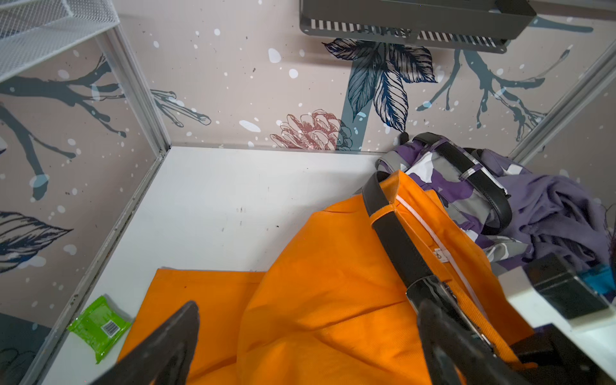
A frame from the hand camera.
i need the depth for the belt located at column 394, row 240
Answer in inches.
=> 11.0in.
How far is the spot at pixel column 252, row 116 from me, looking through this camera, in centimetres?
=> 64.6cm.
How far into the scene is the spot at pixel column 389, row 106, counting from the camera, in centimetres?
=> 64.9cm.
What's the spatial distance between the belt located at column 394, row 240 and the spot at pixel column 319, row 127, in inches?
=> 18.7in.
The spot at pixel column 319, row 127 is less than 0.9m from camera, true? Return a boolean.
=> True
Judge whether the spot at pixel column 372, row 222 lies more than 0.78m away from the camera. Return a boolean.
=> False
